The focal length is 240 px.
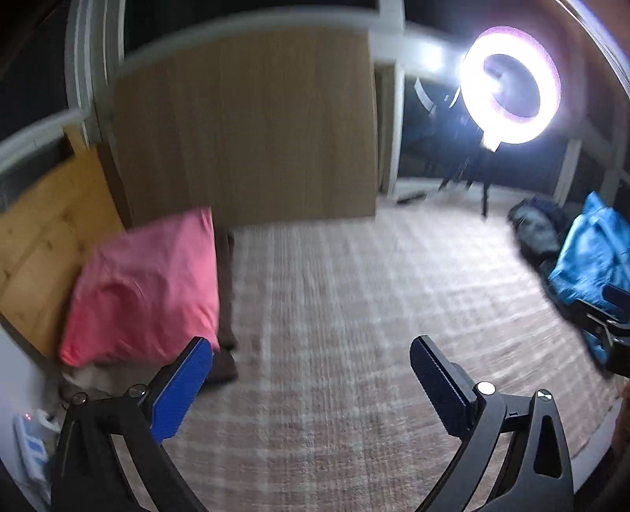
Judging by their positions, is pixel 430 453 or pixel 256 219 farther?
pixel 256 219

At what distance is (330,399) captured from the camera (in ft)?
0.753

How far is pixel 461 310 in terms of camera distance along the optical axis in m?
0.301

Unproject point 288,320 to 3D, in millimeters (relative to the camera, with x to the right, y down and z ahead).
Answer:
(-31, 73, 313)

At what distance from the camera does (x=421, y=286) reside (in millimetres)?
345

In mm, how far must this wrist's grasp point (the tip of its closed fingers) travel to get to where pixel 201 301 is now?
150

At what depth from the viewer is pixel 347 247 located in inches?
16.67

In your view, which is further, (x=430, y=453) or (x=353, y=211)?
(x=353, y=211)

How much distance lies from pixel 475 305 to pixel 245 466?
37.0 centimetres

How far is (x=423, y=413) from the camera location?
205 millimetres

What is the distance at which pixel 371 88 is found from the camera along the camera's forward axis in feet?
1.147

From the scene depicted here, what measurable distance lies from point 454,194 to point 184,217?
671 mm

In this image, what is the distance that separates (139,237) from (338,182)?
36.0 centimetres

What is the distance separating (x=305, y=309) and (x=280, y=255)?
0.415 ft

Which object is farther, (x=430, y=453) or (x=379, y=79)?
(x=379, y=79)

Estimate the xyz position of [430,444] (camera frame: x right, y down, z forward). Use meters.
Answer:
(0.122, 0.184, 0.176)

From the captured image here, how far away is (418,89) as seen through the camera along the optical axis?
42.0 cm

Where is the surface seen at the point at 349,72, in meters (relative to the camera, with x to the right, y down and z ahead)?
(0.067, -0.350, 0.332)

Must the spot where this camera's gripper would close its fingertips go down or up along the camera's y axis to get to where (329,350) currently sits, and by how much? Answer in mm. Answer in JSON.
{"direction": "down", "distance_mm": 67}

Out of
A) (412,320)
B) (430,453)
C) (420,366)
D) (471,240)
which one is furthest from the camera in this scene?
(471,240)

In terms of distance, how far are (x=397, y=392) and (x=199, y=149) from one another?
497mm

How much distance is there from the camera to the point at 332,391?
23.7 cm

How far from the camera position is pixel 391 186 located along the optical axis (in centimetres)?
55.9

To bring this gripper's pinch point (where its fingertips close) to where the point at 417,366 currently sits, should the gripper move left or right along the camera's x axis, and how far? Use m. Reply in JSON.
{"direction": "right", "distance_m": 0.050}

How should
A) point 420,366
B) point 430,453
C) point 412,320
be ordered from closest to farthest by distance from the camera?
point 420,366 → point 430,453 → point 412,320

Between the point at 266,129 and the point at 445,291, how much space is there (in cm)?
40.8

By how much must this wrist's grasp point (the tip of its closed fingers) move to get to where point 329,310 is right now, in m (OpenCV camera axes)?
(0.024, 0.027, 0.192)
